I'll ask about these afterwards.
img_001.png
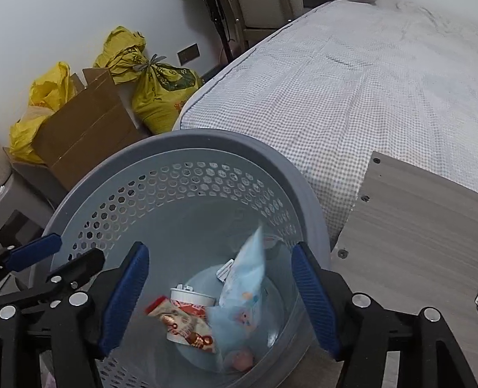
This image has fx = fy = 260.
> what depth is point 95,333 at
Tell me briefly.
Looks like 6.1 centimeters.
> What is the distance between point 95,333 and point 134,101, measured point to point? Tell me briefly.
Around 131.5 centimeters.
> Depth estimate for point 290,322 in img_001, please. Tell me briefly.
Close to 12.8 centimeters.
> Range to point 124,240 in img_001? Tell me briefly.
About 30.3 centimeters.
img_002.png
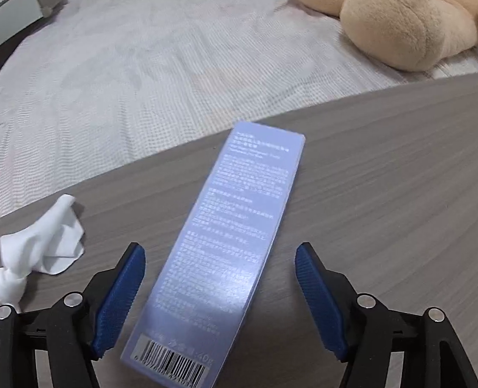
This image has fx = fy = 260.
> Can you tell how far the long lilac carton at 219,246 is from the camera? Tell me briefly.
Close to 11.9 centimeters.
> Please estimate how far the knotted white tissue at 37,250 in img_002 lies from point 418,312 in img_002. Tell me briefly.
~24.5 centimeters
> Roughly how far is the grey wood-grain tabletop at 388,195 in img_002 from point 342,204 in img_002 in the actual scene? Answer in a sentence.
That's roughly 3.8 centimeters.
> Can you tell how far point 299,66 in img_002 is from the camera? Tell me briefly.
38.9 centimeters from the camera.
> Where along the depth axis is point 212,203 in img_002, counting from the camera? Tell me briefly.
Close to 13.0 centimeters.
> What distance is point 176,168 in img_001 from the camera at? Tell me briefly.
About 28.2 centimeters.
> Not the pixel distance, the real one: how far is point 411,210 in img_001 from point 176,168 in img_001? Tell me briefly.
Approximately 24.1 centimeters.
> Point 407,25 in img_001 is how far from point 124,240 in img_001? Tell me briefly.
approx 113.8 centimeters
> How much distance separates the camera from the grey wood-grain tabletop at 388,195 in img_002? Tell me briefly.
15.8 centimeters, roughly.
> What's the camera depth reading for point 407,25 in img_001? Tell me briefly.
Estimated at 68.9 centimeters.
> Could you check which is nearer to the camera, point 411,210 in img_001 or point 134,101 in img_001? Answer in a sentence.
Point 411,210 in img_001 is nearer the lens.
